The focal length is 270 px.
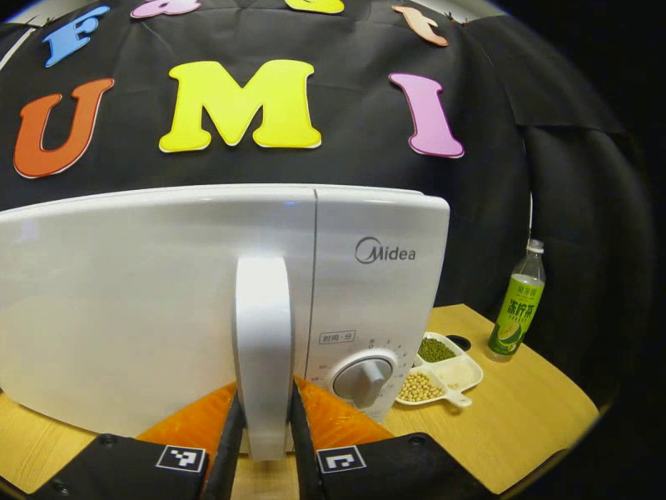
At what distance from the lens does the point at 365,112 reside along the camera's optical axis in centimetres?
52.2

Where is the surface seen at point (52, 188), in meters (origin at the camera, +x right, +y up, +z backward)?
(-0.591, 0.176, -0.317)

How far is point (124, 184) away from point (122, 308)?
0.466m

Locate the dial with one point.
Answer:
(364,377)

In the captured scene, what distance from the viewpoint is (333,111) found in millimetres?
506

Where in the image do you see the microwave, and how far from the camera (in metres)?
(191, 296), 0.104 metres

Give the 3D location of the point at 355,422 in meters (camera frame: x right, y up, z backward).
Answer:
(0.015, -0.081, -0.091)

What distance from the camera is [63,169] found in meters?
0.323

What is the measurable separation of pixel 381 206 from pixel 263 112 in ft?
1.594

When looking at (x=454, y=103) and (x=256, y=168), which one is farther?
(x=454, y=103)

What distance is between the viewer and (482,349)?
367 millimetres

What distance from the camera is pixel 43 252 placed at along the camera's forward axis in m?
0.074

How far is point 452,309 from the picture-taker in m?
0.542

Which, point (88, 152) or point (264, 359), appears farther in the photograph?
point (88, 152)

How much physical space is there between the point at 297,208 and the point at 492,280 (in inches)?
30.49

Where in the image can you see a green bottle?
(517, 304)

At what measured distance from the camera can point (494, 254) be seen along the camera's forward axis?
67.4cm

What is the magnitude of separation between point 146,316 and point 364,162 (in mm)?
526

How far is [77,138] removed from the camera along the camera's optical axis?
323 millimetres

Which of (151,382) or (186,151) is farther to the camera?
(186,151)
